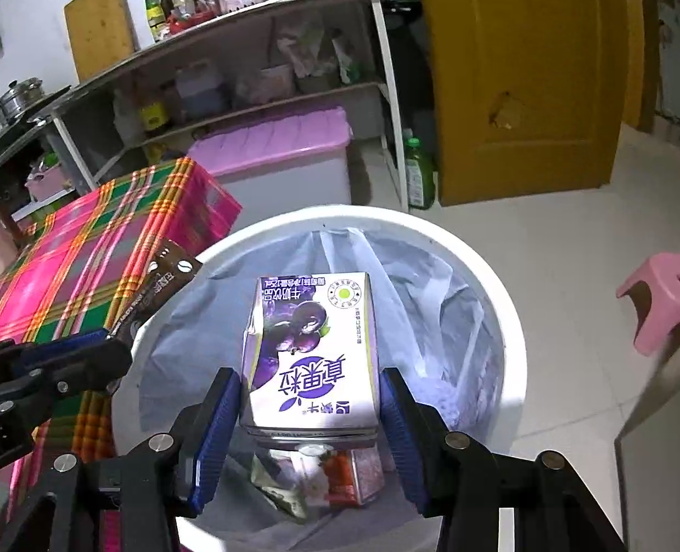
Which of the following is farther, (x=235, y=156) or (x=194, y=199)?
(x=235, y=156)

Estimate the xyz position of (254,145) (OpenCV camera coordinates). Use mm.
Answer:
(-243, -388, 923)

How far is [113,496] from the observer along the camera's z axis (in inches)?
2.11

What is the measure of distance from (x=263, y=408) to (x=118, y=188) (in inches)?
18.70

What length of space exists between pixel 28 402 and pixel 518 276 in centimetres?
98.6

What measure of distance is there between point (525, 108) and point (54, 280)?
3.948 ft

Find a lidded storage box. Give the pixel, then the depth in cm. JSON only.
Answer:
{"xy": [285, 159], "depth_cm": 85.4}

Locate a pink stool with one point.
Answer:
[664, 297]

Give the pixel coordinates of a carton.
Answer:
(352, 472)

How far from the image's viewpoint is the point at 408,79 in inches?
37.95

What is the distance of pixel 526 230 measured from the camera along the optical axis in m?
0.971

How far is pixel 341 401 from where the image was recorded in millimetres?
113

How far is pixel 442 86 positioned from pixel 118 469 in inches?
39.43

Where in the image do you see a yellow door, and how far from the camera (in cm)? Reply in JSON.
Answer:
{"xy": [517, 61], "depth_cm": 74.4}

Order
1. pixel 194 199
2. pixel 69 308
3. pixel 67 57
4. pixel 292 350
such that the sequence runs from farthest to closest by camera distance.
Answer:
pixel 67 57 → pixel 194 199 → pixel 69 308 → pixel 292 350

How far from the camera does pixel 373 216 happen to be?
0.250 m

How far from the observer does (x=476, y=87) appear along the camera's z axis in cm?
80.7

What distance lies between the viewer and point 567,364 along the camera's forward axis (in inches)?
25.41

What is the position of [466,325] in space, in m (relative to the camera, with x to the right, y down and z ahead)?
(0.083, 0.031, 0.209)

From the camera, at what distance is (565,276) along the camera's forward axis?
0.820 meters

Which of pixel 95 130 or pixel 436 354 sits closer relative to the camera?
pixel 436 354
